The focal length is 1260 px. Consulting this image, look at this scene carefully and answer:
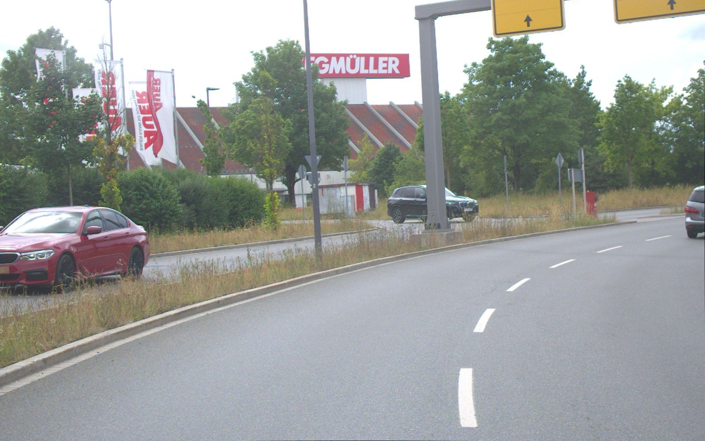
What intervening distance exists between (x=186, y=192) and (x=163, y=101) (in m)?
12.6

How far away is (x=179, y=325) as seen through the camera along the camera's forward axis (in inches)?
594

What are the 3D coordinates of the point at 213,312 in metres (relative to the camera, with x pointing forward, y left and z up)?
(16.80, 1.83, -1.28)

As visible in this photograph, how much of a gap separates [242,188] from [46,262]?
31.0m

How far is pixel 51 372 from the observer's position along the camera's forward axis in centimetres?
1107

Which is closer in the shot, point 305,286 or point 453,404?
point 453,404

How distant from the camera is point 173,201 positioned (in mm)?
47429

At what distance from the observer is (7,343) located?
12.2m

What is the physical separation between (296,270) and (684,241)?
16563mm

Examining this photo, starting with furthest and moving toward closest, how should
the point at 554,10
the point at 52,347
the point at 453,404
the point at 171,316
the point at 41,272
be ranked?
the point at 554,10, the point at 41,272, the point at 171,316, the point at 52,347, the point at 453,404

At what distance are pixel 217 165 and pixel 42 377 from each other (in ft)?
157

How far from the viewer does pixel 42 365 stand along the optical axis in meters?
11.0

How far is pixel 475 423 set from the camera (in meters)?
8.75

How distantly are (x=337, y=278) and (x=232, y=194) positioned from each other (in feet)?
96.0

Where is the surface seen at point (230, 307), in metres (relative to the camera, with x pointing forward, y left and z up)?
(17.51, 1.67, -1.27)

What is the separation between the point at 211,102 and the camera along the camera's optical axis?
57635 mm

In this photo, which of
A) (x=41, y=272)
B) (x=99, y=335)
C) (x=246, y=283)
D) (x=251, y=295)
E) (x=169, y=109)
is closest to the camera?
(x=99, y=335)

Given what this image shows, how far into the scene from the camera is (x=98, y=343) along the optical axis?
12514 millimetres

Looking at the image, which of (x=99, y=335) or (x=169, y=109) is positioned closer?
(x=99, y=335)

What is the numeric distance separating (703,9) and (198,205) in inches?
931

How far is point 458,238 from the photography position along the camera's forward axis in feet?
114

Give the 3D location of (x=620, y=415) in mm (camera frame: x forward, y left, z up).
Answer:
(9045, -1944, -1422)

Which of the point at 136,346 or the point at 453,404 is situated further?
the point at 136,346
